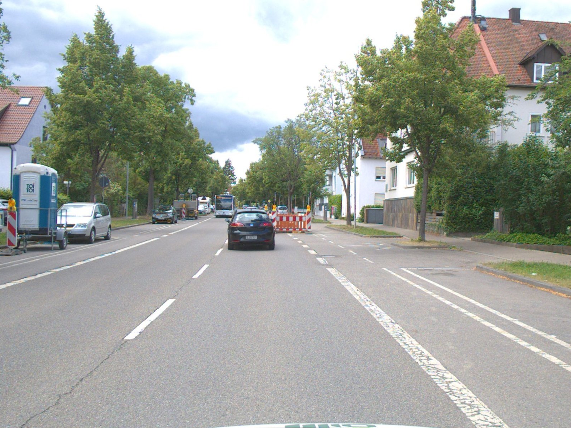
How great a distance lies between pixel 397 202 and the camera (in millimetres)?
41410

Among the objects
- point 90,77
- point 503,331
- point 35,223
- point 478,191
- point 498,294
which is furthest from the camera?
point 90,77

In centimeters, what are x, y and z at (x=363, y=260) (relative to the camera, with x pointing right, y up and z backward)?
(236, -133, -1738)

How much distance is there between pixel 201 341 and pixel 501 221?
73.6 feet

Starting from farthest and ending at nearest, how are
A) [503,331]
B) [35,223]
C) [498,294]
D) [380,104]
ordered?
[380,104] → [35,223] → [498,294] → [503,331]

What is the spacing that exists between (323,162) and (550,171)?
2469 cm

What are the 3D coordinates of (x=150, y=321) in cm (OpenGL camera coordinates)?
(-182, -139, -783)

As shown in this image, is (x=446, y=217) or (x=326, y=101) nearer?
(x=446, y=217)

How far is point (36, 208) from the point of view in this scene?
1934 centimetres

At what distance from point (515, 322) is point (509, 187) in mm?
16320

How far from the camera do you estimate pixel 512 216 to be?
23553mm

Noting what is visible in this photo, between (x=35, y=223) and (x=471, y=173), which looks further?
(x=471, y=173)

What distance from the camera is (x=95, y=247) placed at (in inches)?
866

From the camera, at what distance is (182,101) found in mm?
59818

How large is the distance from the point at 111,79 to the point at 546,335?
3236cm

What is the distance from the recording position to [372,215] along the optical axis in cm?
5387

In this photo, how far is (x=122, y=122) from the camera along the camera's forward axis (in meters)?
33.7

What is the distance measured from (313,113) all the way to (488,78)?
67.9 ft

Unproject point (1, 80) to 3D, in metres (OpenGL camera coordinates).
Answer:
(-10.92, 4.92, -22.44)

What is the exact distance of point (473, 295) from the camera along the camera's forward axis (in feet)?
34.3

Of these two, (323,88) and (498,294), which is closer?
(498,294)

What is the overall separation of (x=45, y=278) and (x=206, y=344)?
7191 mm

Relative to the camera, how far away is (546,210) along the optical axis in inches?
915
